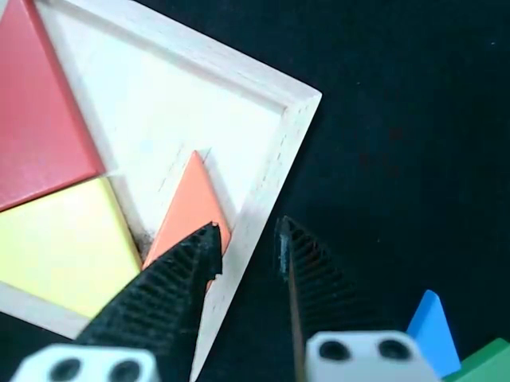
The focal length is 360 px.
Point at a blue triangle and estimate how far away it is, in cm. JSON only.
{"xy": [429, 329], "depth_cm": 14.6}
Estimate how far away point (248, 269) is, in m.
0.147
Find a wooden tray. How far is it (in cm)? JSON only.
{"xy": [162, 91], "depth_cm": 13.9}
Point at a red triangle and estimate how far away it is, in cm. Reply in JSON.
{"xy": [49, 153], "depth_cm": 13.3}
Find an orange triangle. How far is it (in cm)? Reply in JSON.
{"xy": [195, 207], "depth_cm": 14.0}
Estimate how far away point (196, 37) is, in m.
0.137
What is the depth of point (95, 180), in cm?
13.4
